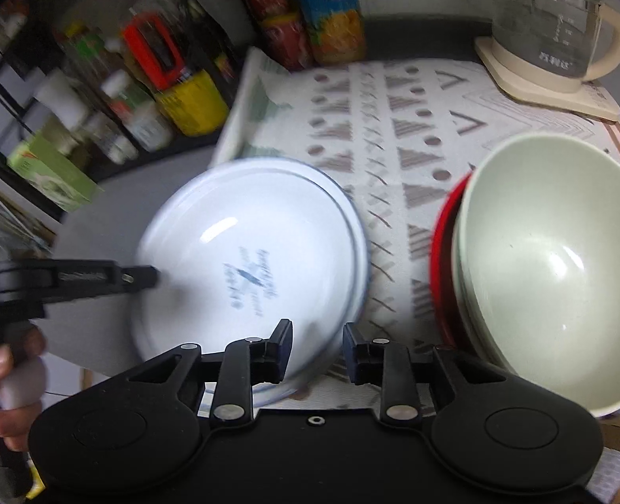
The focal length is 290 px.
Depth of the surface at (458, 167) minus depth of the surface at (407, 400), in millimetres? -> 183
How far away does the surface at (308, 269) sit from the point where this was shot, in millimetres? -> 189
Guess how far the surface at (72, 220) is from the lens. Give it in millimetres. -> 399
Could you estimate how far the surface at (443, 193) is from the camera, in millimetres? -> 236
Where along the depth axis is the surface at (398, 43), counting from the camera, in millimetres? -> 342
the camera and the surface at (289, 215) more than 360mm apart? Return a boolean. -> False
